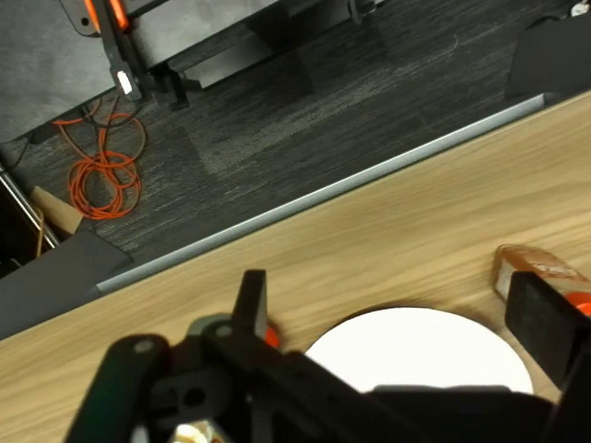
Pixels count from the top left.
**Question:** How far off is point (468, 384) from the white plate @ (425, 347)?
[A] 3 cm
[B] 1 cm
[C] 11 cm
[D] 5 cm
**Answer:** [D]

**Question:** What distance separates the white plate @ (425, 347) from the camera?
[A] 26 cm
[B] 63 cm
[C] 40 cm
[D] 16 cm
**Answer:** [C]

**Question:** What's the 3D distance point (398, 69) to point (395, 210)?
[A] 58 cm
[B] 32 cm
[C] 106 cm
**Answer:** [C]

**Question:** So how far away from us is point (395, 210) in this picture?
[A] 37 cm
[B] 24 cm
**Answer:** [A]

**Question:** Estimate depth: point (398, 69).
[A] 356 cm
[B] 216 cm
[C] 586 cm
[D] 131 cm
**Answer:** [D]

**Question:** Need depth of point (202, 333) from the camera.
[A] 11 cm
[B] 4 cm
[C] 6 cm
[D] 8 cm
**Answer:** [A]

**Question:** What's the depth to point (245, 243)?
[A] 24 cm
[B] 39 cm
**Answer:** [B]

